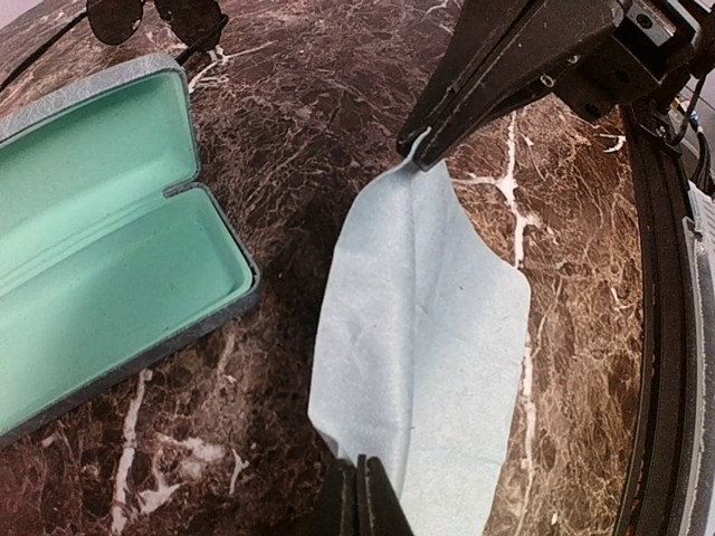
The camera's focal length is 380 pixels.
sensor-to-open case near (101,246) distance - 15.4 centimeters
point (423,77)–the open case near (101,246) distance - 24.3 centimeters
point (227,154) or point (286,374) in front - point (286,374)
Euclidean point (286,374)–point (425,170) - 9.5 centimeters
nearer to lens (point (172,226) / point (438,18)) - point (172,226)
